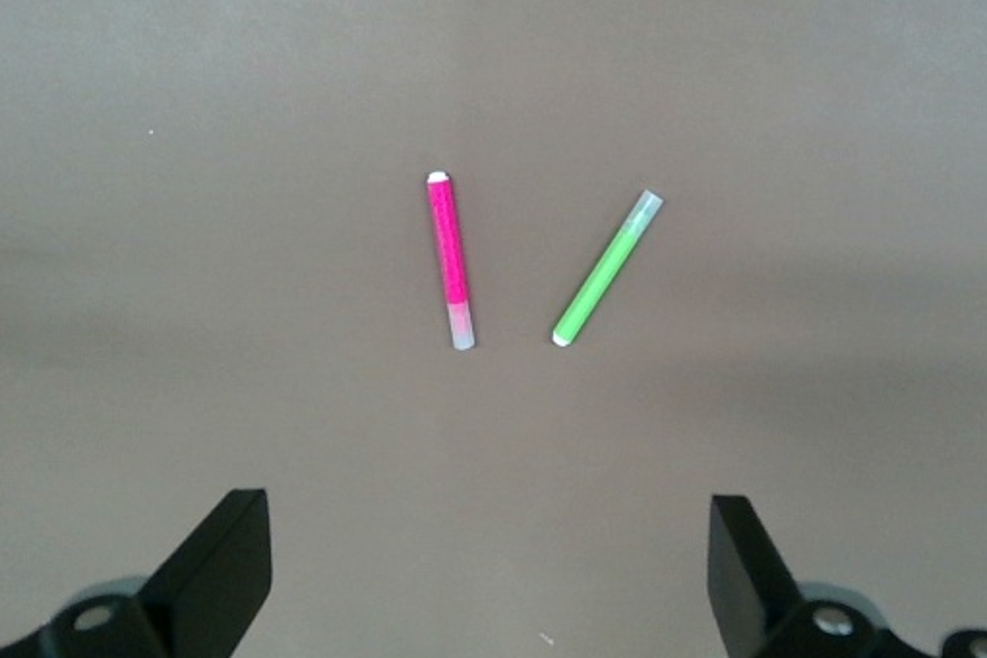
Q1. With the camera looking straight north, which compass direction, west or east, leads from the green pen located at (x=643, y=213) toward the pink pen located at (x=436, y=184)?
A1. West

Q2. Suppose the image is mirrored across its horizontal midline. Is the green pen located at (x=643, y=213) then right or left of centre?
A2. Right

